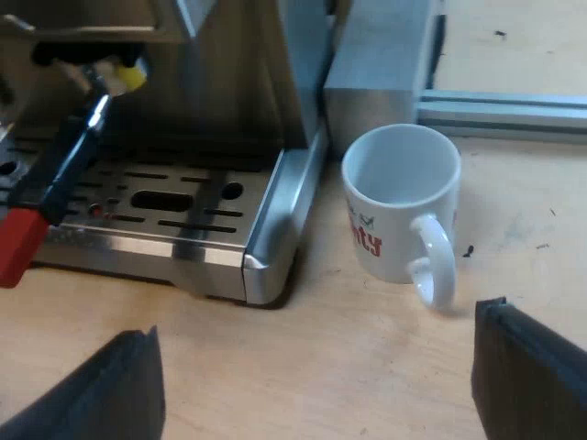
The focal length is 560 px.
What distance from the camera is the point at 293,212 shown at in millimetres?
438

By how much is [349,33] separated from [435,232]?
0.804ft

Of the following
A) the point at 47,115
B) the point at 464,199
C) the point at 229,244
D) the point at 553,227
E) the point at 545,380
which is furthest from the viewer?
the point at 47,115

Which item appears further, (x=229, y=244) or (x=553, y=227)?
(x=553, y=227)

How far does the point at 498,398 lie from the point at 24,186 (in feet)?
1.035

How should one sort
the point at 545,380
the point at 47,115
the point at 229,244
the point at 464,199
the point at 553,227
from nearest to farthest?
the point at 545,380
the point at 229,244
the point at 553,227
the point at 464,199
the point at 47,115

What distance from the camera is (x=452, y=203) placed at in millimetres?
390

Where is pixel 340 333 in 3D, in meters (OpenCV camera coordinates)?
(0.029, 0.078, 0.422)

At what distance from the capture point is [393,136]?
1.372 feet

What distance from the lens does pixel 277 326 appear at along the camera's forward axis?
17.05 inches

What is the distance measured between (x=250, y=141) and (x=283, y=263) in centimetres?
11.9

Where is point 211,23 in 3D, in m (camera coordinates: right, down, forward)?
(-0.065, -0.149, 0.406)

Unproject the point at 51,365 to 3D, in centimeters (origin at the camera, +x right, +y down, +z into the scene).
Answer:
(-19.6, 10.6, 44.3)

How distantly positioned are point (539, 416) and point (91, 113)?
352 millimetres

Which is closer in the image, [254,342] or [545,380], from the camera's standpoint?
[545,380]

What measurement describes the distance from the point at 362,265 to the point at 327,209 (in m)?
0.072

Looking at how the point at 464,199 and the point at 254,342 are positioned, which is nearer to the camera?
the point at 254,342

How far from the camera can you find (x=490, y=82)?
1.862 ft

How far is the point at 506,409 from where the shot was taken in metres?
0.098

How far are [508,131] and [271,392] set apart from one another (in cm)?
31.0

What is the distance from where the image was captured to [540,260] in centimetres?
43.3

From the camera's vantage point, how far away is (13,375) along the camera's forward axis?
1.454 feet

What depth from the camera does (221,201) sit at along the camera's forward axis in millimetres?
446
